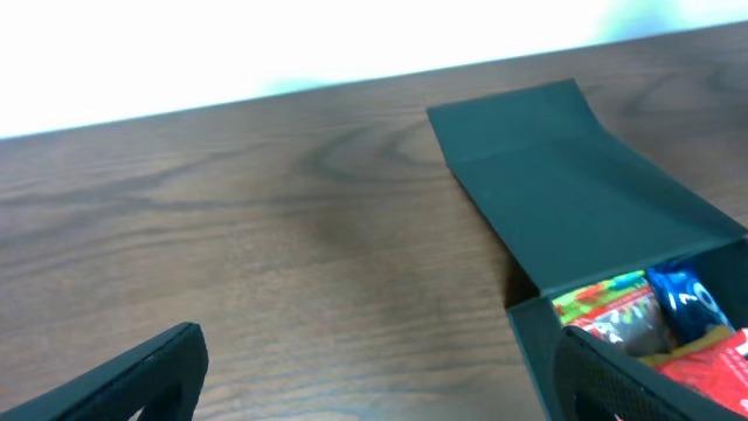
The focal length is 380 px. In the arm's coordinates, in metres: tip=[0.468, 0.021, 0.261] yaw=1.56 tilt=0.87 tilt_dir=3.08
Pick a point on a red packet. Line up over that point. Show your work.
Red packet: pixel (710, 370)
Where the gripper would land: (357, 367)
Gap right in the picture: about 0.257 m
Gap up in the picture: about -0.002 m
Picture right, in the arm's axes = (cos(yaw), sin(yaw)) = (cos(1.56), sin(1.56)) = (0.011, 1.000)
Picture up, in the arm's axes = (-sin(yaw), cos(yaw)) = (-1.000, 0.011)
Move = gap right * picture right + gap up * picture up = 0.257 * (0.011, 1.000) + (-0.002) * (-1.000, 0.011) = (0.005, 0.257) m
Target = tip + move = (0.468, 0.021) + (0.005, 0.257) = (0.473, 0.278) m
Length of the move = sqrt(0.005^2 + 0.257^2) = 0.257 m
Lined up to begin with (within 0.02 m)? 0.257 >= 0.02, so no
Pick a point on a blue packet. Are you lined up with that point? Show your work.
Blue packet: pixel (692, 311)
Where the gripper would land: (357, 367)
Gap right in the picture: about 0.298 m
Gap up in the picture: about 0.046 m
Picture right, in the arm's axes = (cos(yaw), sin(yaw)) = (cos(1.56), sin(1.56)) = (0.011, 1.000)
Picture up, in the arm's axes = (-sin(yaw), cos(yaw)) = (-1.000, 0.011)
Move = gap right * picture right + gap up * picture up = 0.298 * (0.011, 1.000) + 0.046 * (-1.000, 0.011) = (-0.043, 0.299) m
Target = tip + move = (0.468, 0.021) + (-0.043, 0.299) = (0.425, 0.320) m
Length of the move = sqrt((-0.043)^2 + 0.299^2) = 0.302 m
Lined up (within 0.02 m)? 0.302 >= 0.02, so no
